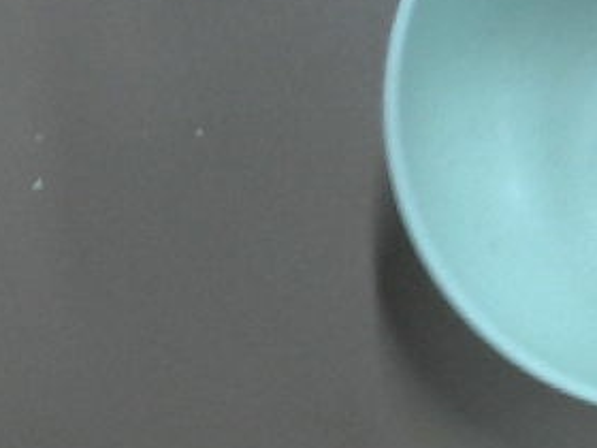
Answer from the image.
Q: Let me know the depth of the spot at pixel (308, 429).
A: 27 cm
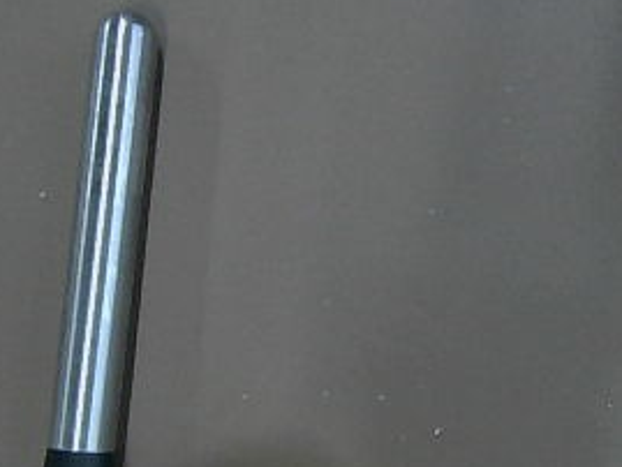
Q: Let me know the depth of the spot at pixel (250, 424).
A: 42 cm
